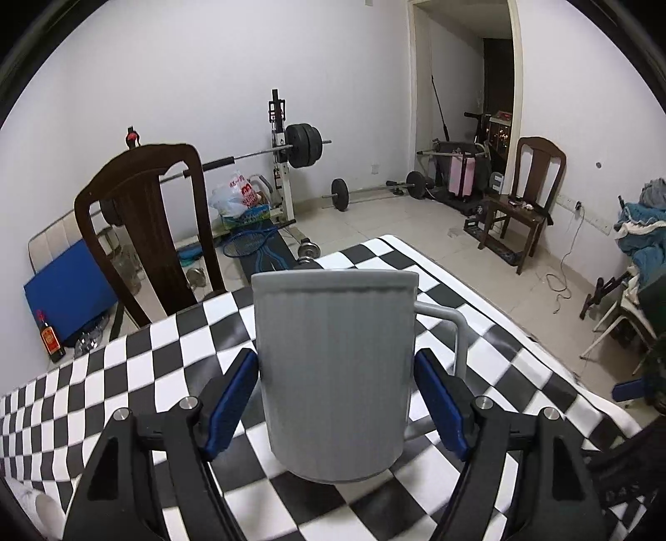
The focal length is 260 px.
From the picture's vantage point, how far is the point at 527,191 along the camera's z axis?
1466mm

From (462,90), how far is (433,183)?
146.0 centimetres

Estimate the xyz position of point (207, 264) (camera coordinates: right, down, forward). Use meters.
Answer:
(-0.413, -0.055, 0.755)

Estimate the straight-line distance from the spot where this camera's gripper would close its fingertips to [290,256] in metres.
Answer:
1.320

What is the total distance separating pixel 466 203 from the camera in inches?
86.52

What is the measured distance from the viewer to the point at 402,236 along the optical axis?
188.1 cm

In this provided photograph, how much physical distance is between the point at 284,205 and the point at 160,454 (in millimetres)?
1860

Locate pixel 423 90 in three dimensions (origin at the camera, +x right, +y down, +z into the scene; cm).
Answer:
(93.4, -201.5, 205.0)

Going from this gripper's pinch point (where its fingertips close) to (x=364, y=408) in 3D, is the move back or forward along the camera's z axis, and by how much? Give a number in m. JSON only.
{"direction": "back", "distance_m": 0.042}

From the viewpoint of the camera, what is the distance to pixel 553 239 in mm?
1537

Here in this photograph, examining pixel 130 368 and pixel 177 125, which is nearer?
pixel 130 368

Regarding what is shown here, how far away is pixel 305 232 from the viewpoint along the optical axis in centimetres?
195.3

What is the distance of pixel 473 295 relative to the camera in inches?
10.79

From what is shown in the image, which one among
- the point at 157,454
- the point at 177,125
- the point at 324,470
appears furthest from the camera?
the point at 177,125

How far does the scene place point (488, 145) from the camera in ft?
6.373

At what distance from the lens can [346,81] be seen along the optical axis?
1.713 m

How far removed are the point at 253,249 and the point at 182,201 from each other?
2.867 feet

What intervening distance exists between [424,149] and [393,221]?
1165mm

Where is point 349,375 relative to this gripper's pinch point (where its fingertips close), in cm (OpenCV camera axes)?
(0.5, -0.1, -4.3)

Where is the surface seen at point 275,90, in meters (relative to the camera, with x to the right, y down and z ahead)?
(-0.397, -1.265, 1.321)

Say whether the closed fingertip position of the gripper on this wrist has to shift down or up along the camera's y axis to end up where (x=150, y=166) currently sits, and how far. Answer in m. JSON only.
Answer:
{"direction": "up", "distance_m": 0.357}

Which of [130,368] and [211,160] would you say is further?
[211,160]

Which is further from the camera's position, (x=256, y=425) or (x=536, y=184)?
(x=536, y=184)

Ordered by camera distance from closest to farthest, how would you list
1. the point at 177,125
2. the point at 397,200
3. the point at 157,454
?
the point at 157,454, the point at 177,125, the point at 397,200

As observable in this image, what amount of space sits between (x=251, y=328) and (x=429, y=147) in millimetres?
2941

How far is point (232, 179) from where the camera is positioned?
1.464 metres

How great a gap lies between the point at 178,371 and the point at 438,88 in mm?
3252
